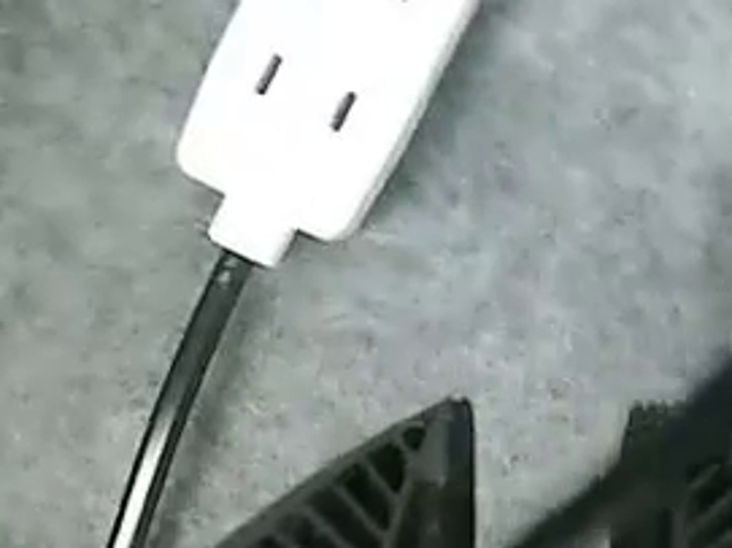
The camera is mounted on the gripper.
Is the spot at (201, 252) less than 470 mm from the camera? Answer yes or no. yes
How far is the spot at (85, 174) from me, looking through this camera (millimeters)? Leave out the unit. 209
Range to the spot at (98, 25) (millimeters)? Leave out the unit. 210
